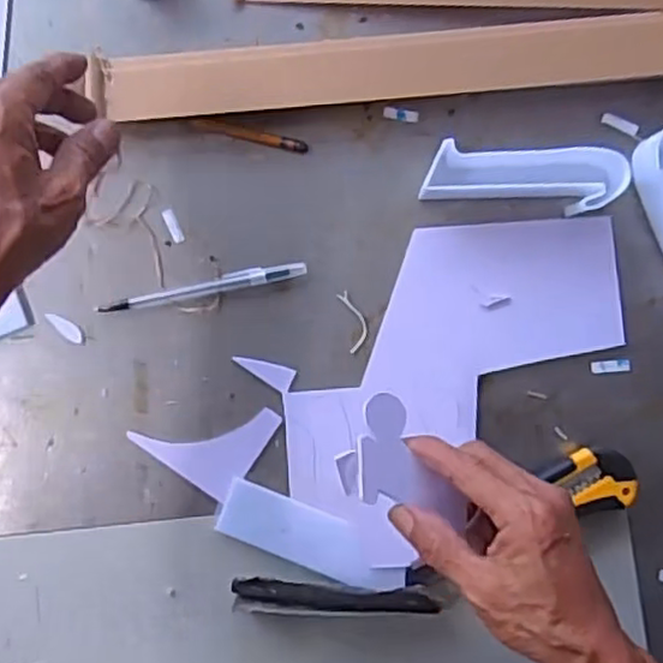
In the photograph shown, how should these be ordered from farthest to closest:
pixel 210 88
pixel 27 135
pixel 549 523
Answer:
pixel 210 88
pixel 549 523
pixel 27 135

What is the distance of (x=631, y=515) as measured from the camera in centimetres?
53.5

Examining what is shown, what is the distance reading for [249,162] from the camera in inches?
21.22

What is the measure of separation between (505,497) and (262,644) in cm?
21.7

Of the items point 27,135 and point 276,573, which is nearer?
point 27,135

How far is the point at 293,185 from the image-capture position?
1.767ft

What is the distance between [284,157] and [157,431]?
0.704 ft

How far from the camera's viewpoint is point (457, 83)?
52.8 centimetres

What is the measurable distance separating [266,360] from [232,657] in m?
0.201

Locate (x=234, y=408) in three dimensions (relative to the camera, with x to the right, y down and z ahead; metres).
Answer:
(-0.068, 0.053, 0.539)

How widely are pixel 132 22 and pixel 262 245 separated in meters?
0.195

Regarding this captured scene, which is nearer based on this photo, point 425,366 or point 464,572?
point 464,572

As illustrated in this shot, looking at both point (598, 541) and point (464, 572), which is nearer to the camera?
point (464, 572)

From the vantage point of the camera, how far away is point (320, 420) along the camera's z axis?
0.535m

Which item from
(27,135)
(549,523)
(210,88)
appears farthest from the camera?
(210,88)

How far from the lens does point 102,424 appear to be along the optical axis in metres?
0.544

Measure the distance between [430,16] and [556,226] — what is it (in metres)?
0.175

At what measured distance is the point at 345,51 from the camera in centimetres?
51.8

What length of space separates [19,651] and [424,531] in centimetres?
31.0

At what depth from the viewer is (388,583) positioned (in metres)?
0.520

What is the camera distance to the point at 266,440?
21.14 inches

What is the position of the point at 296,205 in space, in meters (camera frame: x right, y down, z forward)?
(-0.026, -0.090, 0.539)

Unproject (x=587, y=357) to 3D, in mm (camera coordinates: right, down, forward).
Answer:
(175, 16, 535)
